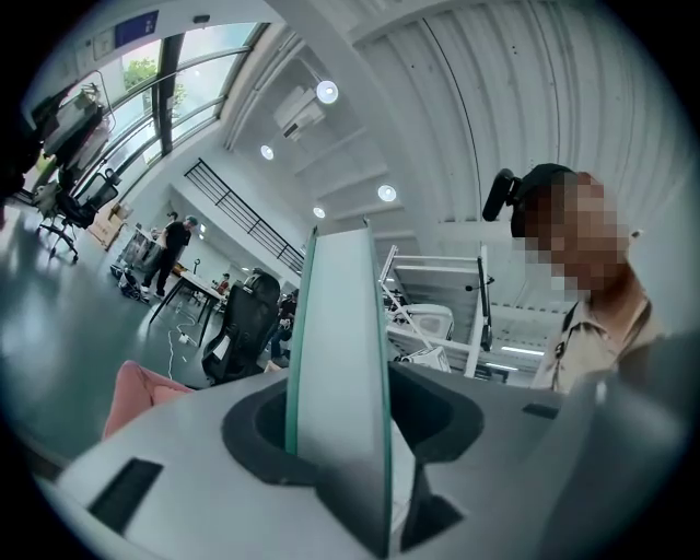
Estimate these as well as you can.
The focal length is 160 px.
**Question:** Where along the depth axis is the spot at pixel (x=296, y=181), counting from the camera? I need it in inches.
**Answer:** Approximately 252.5 in.

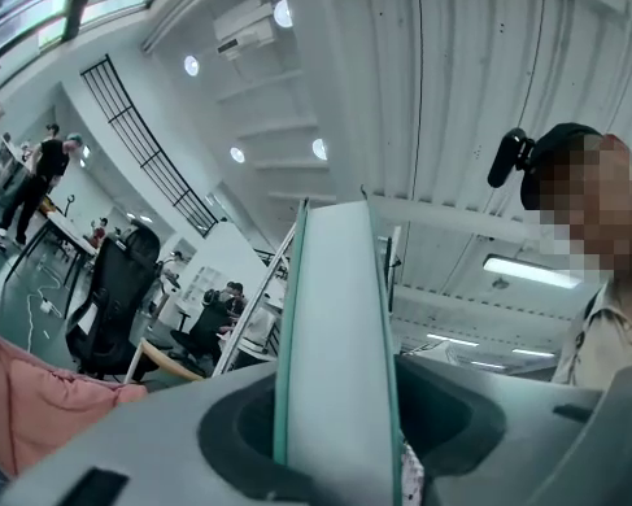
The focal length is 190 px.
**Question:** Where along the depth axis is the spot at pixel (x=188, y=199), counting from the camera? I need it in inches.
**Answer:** Approximately 239.4 in.

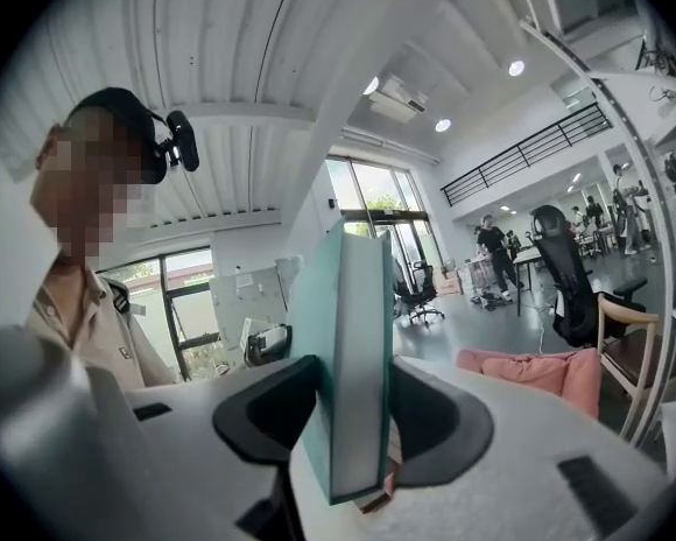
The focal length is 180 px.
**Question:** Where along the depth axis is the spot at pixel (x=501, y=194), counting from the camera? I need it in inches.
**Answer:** Approximately 156.6 in.

